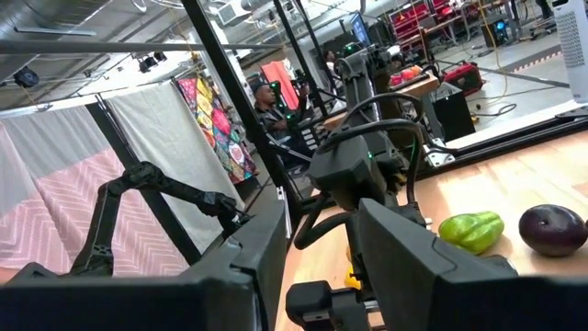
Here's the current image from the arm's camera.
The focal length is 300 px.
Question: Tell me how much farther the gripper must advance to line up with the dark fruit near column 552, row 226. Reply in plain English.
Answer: Ignoring sideways offset, the dark fruit near column 552, row 226 is ahead of the fingertips along the approach axis by 0.236 m.

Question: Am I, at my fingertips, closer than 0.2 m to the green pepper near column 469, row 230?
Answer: No

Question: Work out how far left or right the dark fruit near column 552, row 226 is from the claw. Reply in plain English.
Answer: The off-center distance of the dark fruit near column 552, row 226 from the gripper centerline is 0.329 m right.

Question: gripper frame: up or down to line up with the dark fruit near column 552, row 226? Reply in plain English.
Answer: In gripper coordinates, pointing straight at the dark fruit near column 552, row 226 requires the gripper to move down.

